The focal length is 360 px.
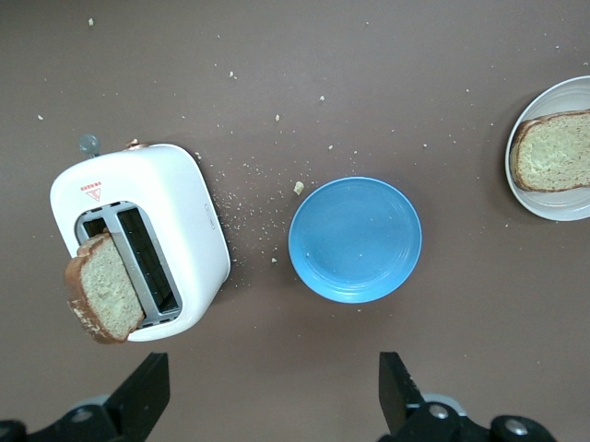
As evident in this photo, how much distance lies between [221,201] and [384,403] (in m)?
0.444

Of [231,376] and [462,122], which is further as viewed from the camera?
[231,376]

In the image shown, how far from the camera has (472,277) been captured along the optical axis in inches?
22.35

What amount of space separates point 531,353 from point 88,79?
81.6cm

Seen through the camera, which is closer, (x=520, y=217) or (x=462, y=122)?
(x=462, y=122)

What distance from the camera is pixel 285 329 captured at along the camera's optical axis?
597 mm

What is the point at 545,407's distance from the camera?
62.8 centimetres

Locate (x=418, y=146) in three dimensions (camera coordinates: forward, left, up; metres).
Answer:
(0.517, -0.175, 0.113)

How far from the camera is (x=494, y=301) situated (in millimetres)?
578

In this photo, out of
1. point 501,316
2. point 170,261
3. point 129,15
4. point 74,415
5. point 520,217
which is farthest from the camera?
point 501,316

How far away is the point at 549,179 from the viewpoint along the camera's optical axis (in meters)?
0.505

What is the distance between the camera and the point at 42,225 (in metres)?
0.556

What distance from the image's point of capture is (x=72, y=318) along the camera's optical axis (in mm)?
599

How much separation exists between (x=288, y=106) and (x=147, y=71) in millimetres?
201

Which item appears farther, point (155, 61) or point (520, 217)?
point (520, 217)

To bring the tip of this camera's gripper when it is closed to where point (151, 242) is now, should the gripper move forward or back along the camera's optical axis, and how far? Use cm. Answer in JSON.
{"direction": "forward", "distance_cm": 22.8}

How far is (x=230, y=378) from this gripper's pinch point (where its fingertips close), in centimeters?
51.5

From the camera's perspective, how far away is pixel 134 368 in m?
0.623

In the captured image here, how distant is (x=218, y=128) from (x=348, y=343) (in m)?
0.405

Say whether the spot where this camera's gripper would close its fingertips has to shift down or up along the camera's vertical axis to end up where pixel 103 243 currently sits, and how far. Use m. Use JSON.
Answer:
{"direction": "up", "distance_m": 0.042}

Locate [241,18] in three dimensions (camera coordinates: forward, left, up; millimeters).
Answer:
(477, 75, 278)

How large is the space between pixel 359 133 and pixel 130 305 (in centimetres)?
37.2

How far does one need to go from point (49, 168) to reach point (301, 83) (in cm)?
39.8

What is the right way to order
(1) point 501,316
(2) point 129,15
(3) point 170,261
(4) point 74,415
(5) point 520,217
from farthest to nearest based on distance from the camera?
(1) point 501,316 > (5) point 520,217 > (2) point 129,15 > (3) point 170,261 > (4) point 74,415

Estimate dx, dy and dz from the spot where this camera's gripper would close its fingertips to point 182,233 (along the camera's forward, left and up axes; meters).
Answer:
(0.238, 0.120, 0.053)

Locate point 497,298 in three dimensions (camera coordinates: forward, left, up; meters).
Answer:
(0.576, -0.324, -0.120)

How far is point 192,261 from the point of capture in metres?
0.410
